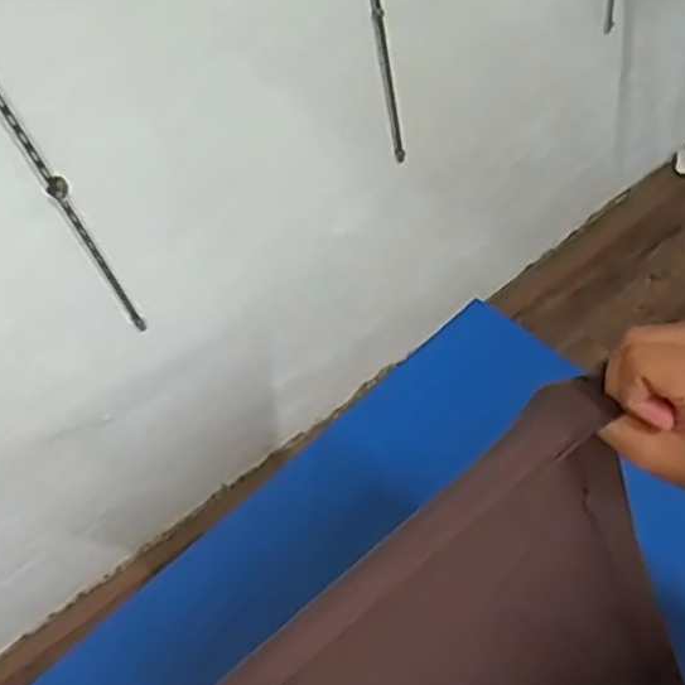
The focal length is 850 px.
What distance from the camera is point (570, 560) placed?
0.477 meters

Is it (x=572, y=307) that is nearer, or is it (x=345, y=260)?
(x=345, y=260)

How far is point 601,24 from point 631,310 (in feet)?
2.032

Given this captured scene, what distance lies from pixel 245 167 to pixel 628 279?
945 millimetres

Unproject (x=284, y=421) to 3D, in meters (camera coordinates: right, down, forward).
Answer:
(-0.106, 0.161, 1.707)

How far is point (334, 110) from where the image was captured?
1382mm

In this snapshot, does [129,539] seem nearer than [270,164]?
No

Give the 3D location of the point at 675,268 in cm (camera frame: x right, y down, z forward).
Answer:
(78.1, -17.6, 190.4)

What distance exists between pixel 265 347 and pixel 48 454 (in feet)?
1.309

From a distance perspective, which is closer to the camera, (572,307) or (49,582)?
(49,582)

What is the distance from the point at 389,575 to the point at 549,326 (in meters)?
1.560

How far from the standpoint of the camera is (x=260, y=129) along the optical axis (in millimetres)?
1389

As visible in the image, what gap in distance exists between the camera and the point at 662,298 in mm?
1886

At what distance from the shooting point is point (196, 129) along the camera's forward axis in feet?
4.470

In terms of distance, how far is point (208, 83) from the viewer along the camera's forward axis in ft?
4.360

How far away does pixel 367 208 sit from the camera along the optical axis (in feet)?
4.939

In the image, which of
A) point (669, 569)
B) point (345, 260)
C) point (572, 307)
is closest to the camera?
point (669, 569)

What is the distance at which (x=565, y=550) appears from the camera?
475 millimetres

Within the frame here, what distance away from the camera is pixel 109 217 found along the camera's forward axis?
4.529 feet

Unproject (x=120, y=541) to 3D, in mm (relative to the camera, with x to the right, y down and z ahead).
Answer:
(-412, 387, 1688)

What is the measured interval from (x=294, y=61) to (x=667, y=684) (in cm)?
105.2

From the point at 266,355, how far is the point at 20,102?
57.0cm

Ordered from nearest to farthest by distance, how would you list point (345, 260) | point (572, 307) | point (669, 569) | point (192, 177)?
point (669, 569), point (192, 177), point (345, 260), point (572, 307)
